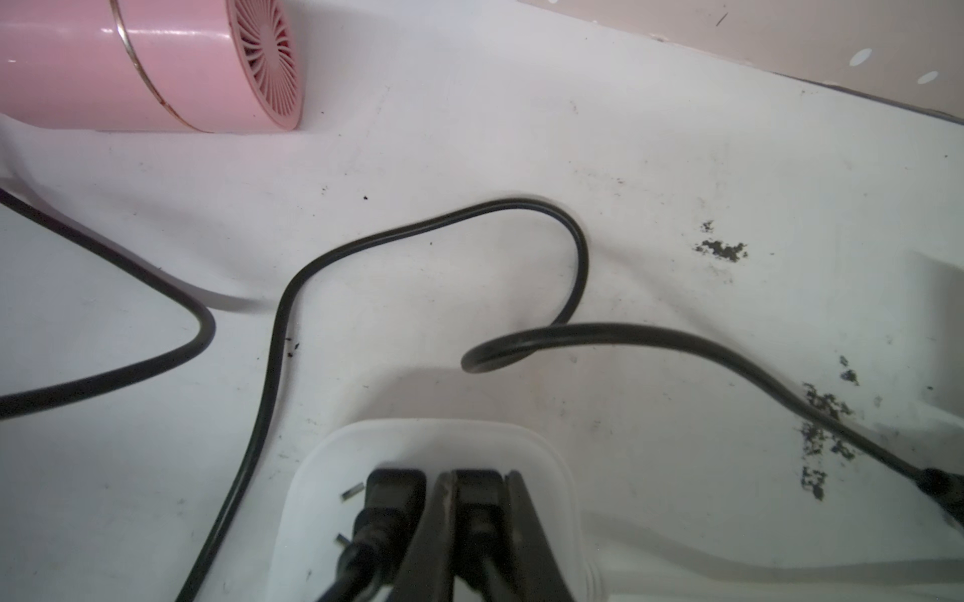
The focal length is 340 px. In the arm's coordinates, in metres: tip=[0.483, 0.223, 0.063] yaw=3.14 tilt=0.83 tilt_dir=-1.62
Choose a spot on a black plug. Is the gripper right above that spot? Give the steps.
Black plug: at (477, 494)
Spot straight below the gripper: (481, 490)
Gap right in the image ≈ -0.002 m
Gap up in the image ≈ 0.000 m
Image right, in the arm's axes = (cos(yaw), sin(yaw)) = (cos(3.14), sin(3.14)) = (-1.000, 0.002)
Image up, in the arm's axes = (-sin(yaw), cos(yaw)) = (-0.002, -1.000)
Move = gap right × image right + gap up × image up = -0.002 × (-1.000, 0.002) + 0.000 × (-0.002, -1.000) = (0.002, 0.000) m
Target = tip + move = (0.483, 0.223) + (0.002, 0.000) = (0.485, 0.223) m
Length of the move = √(0.002² + 0.000²) = 0.002 m
Lined up (within 0.02 m)? 0.002 < 0.02, so yes
